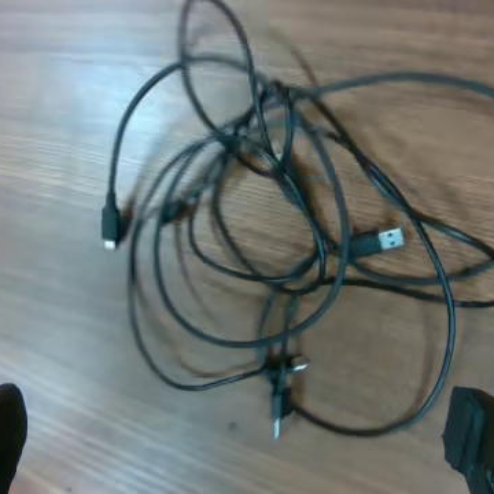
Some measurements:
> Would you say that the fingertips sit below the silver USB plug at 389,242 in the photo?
yes
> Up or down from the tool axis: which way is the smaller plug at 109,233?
down
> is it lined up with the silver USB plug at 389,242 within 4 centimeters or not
no
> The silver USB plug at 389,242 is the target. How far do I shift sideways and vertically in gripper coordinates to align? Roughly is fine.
right: 8 centimeters, down: 3 centimeters
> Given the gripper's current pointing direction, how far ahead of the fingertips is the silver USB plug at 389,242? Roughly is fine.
about 16 centimeters
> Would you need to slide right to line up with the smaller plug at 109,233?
no
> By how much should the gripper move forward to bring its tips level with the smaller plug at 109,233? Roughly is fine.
about 21 centimeters
